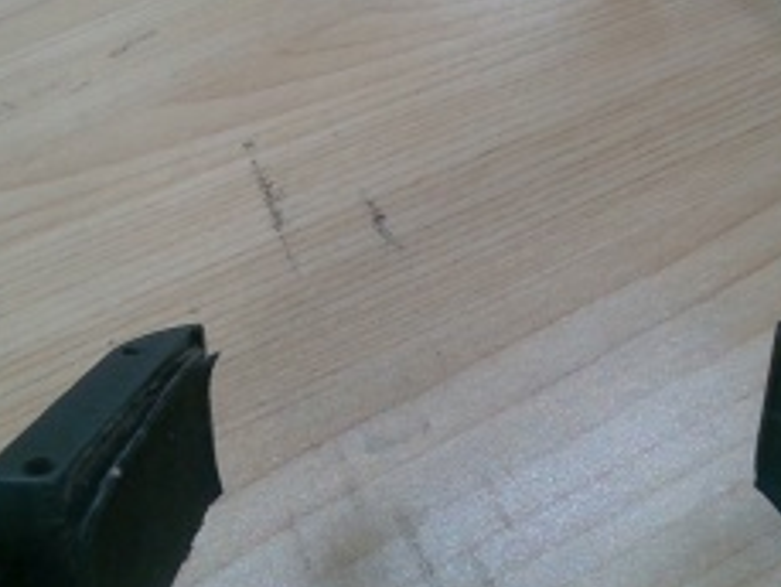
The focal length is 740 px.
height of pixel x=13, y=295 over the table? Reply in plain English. It's 0.0 inches up.
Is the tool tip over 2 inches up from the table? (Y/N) N
